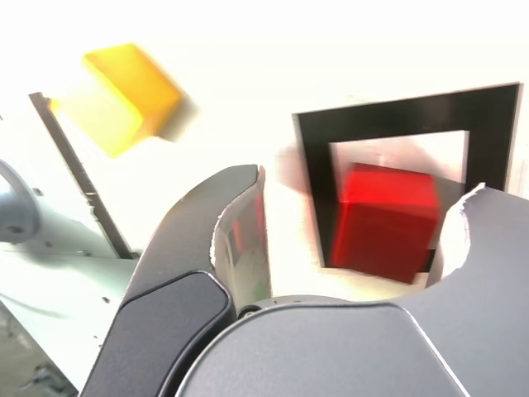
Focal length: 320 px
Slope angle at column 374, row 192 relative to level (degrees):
90
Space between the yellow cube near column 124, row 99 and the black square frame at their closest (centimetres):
7
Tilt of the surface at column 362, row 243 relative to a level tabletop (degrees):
4
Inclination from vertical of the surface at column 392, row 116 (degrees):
89
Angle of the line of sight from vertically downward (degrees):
37
